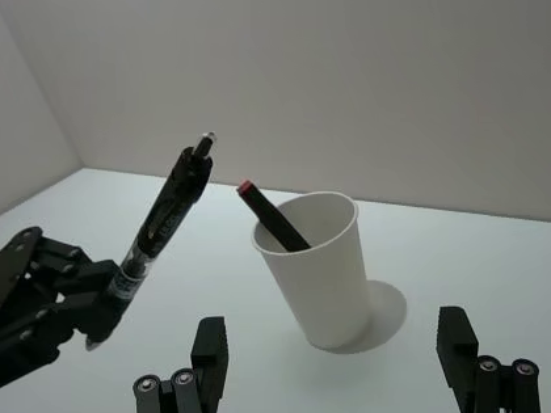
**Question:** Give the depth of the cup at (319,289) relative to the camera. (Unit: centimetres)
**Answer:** 40.1 centimetres, roughly.

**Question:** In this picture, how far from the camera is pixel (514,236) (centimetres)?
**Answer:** Estimated at 49.5 centimetres.

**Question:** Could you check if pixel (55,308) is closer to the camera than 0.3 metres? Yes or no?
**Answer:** yes

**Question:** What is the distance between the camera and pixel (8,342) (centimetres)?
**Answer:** Depth: 24.7 centimetres.

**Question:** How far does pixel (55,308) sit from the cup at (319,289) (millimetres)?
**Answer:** It comes to 204 millimetres.

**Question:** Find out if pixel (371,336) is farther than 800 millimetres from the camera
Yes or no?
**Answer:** no

